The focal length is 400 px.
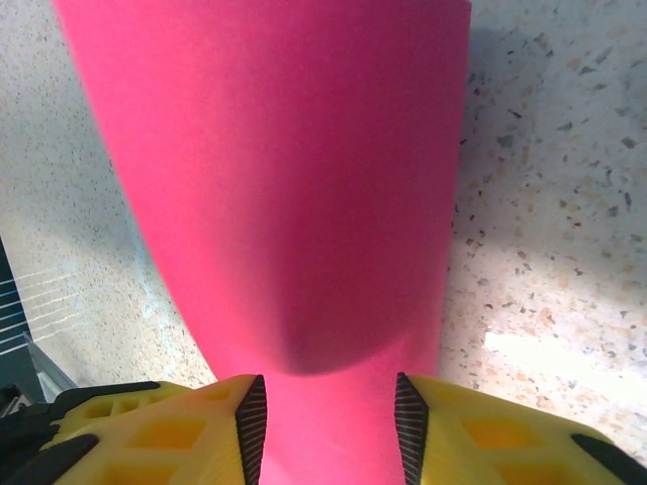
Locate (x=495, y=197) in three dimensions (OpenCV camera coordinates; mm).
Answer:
(50, -14, 115)

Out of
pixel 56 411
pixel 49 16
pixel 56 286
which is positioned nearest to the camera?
pixel 56 411

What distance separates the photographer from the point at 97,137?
10.57 inches

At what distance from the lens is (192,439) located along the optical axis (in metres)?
0.07

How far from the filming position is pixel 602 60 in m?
0.09

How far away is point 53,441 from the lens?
5.57 inches

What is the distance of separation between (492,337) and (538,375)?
17 millimetres

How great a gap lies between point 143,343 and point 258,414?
27.4 centimetres

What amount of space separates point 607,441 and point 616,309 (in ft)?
0.19

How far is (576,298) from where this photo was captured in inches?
4.28

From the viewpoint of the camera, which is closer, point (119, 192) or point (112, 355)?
point (119, 192)

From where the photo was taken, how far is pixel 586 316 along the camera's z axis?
108mm

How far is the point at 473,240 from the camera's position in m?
0.12

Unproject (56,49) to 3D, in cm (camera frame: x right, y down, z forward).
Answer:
(-18.6, -13.7, 27.1)

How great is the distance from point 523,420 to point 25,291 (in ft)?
2.18

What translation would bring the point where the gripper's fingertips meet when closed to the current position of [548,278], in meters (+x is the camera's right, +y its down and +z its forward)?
(0.062, -0.026, 0.019)

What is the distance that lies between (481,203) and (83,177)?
300 millimetres

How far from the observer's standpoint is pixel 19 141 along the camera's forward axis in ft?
1.25

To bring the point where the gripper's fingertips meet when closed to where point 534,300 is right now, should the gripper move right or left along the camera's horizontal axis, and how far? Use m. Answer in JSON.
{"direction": "right", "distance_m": 0.060}

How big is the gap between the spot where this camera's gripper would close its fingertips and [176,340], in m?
0.22

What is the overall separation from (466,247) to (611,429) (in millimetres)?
66

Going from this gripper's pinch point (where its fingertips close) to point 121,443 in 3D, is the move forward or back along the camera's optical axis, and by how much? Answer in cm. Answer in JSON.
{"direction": "back", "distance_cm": 3.3}

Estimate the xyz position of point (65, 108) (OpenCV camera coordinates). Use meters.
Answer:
(-0.192, -0.102, 0.290)

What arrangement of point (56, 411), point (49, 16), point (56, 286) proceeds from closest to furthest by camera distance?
point (56, 411) → point (49, 16) → point (56, 286)

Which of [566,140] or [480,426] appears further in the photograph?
[566,140]

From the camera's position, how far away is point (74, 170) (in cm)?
31.1

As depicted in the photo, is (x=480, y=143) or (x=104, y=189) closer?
(x=480, y=143)
